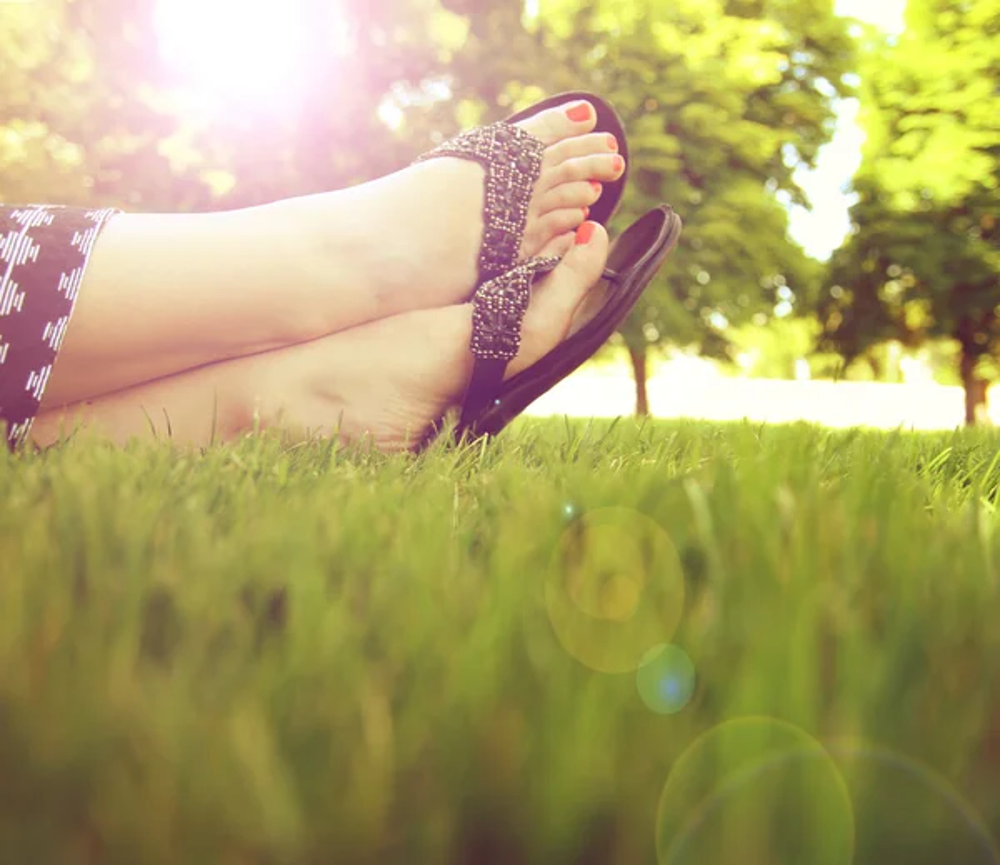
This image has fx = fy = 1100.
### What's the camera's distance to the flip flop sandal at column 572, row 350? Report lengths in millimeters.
706 mm

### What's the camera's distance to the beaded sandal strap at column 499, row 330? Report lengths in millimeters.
670 mm

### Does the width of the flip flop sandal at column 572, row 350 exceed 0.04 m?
Yes

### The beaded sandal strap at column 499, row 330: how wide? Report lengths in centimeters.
3.1 cm

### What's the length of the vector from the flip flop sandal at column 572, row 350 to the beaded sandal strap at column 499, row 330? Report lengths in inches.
2.4 in

